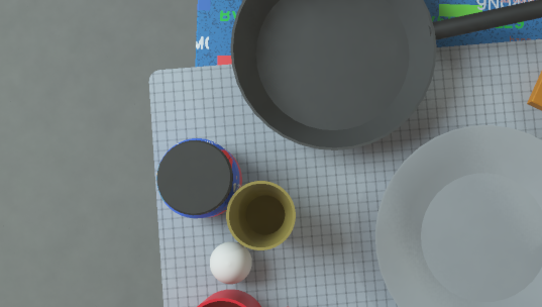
Operator: Estimate, in the real 3D scene, the distance from point (310, 275) to the plate at (488, 238). Roughly is fine.
Robot: About 22 centimetres
Operator: what's the real distance the pan at (346, 45) to point (505, 127)
Roughly is fine.
Robot: About 21 centimetres
Operator: Report the point-to-point distance between point (287, 242) and point (144, 171). Roughly is fine.
Robot: About 94 centimetres
Operator: need distance point (364, 133) to point (403, 217)
Roughly is fine.
Robot: About 11 centimetres
Operator: The pan at (346, 45) is less than 140 centimetres from camera, true? Return a boolean.
Robot: True
